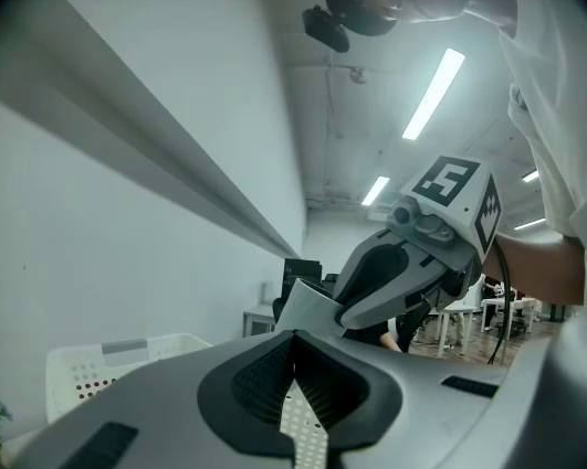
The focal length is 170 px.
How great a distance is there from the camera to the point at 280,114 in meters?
1.427

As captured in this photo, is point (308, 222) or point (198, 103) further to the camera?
point (308, 222)

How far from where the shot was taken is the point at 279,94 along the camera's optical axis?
51.69 inches

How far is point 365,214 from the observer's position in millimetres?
5375

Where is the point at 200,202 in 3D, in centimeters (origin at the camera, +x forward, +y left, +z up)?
(72.6, 43.4, 15.4)

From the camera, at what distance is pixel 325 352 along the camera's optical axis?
67mm

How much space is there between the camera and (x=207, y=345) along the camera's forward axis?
23.8cm

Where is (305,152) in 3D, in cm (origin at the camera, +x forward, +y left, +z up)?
(314.9, -23.5, 162.3)

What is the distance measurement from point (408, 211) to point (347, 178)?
417.4 cm

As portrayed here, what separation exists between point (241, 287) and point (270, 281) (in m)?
0.835

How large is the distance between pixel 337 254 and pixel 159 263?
4.902 meters

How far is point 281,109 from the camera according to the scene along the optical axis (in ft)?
4.798

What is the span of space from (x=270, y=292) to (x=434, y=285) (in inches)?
82.14

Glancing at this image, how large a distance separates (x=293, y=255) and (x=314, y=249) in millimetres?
1801

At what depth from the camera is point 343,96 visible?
1.964 meters

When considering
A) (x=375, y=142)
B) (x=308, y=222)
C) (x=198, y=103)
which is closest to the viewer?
(x=198, y=103)

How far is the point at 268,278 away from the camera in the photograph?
6.327ft

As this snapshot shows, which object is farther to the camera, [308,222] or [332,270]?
[308,222]

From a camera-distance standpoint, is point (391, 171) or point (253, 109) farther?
point (391, 171)

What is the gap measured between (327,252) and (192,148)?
4864 mm

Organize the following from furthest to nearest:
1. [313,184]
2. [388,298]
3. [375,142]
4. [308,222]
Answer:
[308,222]
[313,184]
[375,142]
[388,298]

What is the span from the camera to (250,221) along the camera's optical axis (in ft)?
4.322

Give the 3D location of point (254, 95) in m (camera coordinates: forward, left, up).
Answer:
(0.814, 0.224, 0.813)
